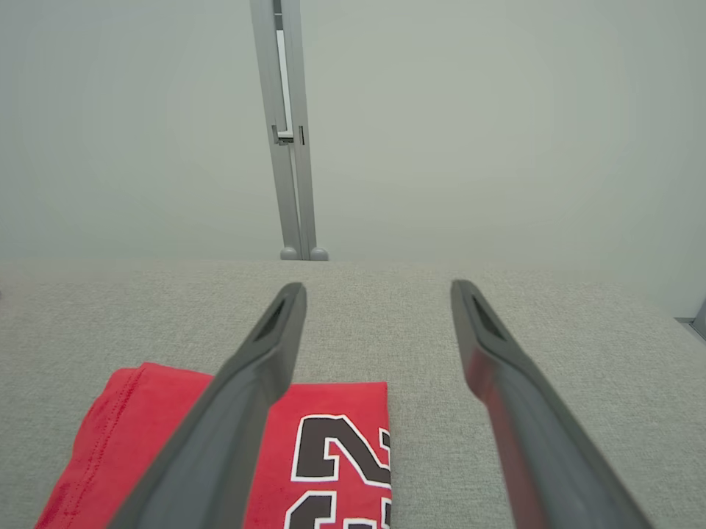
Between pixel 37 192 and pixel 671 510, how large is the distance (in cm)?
112.3

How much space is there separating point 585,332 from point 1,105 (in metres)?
1.083

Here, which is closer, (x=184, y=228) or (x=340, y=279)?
(x=340, y=279)

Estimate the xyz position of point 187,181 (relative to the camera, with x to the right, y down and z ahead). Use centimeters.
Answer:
(-34.3, -17.3, 76.2)

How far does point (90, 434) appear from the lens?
0.823 feet

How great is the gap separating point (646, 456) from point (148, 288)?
519 millimetres

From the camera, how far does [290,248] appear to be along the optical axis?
2.707 ft

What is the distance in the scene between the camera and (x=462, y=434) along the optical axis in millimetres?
272

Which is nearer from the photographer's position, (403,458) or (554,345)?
(403,458)

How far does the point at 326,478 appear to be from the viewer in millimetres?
220

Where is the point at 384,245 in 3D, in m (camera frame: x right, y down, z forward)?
(0.070, -0.042, 0.805)

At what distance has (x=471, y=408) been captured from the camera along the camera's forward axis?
289mm

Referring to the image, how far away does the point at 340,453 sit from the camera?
233 millimetres

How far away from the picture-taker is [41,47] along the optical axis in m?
0.652

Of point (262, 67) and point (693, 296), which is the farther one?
point (693, 296)

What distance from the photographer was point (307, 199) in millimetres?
767

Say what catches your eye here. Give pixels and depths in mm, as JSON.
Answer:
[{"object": "folded garment", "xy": [336, 447], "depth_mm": 236}]

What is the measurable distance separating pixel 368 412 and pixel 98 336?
0.954 feet
